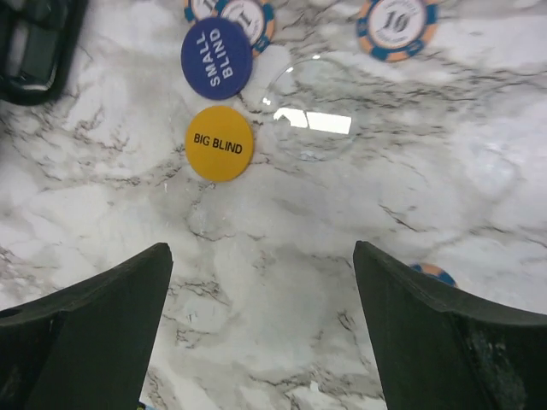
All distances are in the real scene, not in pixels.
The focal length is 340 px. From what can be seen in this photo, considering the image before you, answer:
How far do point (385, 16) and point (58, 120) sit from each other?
24.3 cm

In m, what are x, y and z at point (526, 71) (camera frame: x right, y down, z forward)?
(0.122, -0.066, 0.161)

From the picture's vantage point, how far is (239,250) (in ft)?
0.723

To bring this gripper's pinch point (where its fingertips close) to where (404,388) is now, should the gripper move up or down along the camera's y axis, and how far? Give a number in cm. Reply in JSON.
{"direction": "down", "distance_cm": 3.2}

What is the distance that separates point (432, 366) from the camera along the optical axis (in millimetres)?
77

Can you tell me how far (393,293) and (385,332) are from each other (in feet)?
0.057

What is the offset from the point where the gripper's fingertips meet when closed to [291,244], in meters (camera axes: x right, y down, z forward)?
(0.016, 0.004, 0.059)

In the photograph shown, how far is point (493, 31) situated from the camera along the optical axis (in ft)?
0.536

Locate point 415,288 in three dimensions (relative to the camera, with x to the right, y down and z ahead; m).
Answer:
(0.038, 0.022, 0.091)

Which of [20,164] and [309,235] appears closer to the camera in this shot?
[309,235]

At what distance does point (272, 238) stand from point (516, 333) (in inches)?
6.57

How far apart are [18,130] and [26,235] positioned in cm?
8.8

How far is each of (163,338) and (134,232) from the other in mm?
82

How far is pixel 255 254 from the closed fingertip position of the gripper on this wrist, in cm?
6.9

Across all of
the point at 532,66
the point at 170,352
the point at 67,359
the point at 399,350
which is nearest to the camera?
the point at 67,359

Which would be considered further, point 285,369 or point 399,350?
point 285,369

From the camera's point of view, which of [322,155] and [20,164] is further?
[20,164]

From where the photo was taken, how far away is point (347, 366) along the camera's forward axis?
0.206m

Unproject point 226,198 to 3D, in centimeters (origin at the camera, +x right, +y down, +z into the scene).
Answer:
(-3.2, -0.5, 21.9)

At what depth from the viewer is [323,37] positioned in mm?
189

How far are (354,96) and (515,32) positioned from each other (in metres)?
0.080

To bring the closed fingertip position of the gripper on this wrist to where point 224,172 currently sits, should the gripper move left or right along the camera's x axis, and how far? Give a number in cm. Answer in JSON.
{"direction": "left", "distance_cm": 2.7}

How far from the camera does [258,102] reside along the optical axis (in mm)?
205

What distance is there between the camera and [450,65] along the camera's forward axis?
0.560 ft

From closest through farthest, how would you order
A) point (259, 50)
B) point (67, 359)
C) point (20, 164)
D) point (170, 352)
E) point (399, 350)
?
1. point (67, 359)
2. point (399, 350)
3. point (259, 50)
4. point (170, 352)
5. point (20, 164)

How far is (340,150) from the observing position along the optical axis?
0.633 ft

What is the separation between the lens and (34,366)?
2.58 inches
